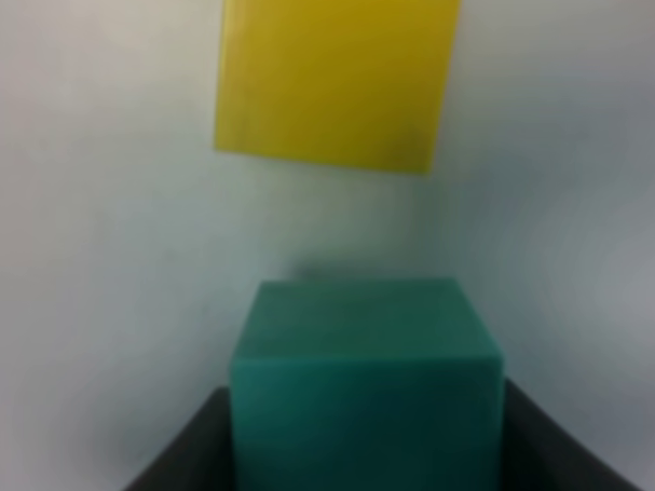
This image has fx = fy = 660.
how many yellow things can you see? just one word one
Tell me the distance from the camera to the teal-green cube seen at 365,368. (Unit: cm) Reply in plain English. The teal-green cube seen at 365,368 sits about 9.8 centimetres away.
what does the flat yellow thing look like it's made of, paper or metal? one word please paper
Which has the larger depth value, point 645,341 or point 110,425? Reply in plain English. Point 645,341, by depth.
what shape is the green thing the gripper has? it's shaped like a cube.
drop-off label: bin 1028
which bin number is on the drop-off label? bin 1028
